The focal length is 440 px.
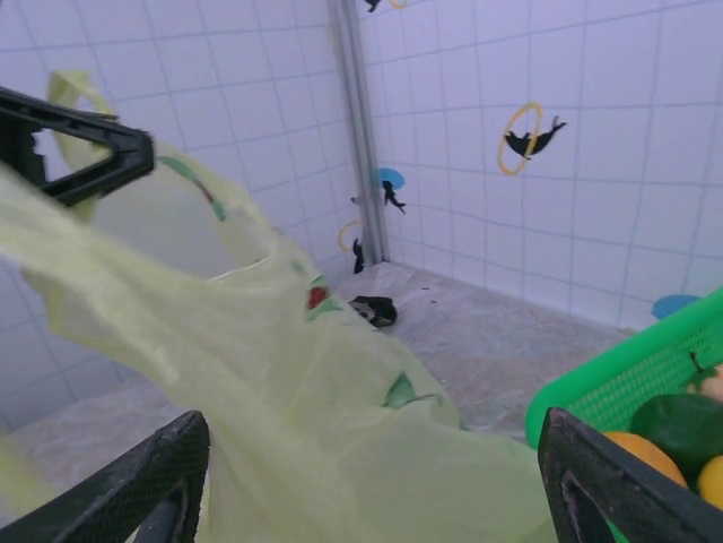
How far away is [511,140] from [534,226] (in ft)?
0.427

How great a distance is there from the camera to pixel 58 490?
46.0 centimetres

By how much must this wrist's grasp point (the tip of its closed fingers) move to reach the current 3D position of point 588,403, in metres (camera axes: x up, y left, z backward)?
(-0.073, -0.181, -0.266)

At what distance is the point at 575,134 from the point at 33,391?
81.6 cm

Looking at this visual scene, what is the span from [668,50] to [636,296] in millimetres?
292

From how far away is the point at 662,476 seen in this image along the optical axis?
6.5 cm

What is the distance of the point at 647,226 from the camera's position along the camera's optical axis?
534 millimetres

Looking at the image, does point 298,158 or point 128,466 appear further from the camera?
point 298,158

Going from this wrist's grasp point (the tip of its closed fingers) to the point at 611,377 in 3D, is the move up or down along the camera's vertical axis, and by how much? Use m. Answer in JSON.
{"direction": "down", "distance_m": 0.054}

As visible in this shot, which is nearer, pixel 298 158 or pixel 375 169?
pixel 298 158

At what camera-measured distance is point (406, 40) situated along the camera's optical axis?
714 millimetres

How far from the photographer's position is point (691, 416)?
0.346 m

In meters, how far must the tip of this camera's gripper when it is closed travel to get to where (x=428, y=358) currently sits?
0.503

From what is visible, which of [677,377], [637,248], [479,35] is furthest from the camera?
[479,35]

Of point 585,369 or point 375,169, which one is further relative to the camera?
point 375,169

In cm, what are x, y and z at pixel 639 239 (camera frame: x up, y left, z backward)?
(4.1, -34.1, -54.6)

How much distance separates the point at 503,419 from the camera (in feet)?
1.524

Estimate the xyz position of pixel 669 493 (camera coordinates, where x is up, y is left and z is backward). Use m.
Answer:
(-0.030, -0.041, -0.060)

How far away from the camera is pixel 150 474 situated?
0.233 feet

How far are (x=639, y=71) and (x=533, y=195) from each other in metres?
0.200

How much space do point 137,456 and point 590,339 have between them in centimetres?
59.6

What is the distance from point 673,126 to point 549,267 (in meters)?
0.247

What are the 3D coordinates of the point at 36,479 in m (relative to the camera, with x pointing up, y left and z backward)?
(-0.228, 0.363, -0.482)

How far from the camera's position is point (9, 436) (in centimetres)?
56.1

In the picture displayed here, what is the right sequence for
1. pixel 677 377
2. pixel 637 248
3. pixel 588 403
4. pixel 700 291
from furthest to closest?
pixel 637 248
pixel 700 291
pixel 677 377
pixel 588 403

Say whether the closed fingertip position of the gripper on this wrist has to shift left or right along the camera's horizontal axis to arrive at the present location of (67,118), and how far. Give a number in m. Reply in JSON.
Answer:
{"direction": "left", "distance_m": 0.127}

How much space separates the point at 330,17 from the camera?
77.4 centimetres
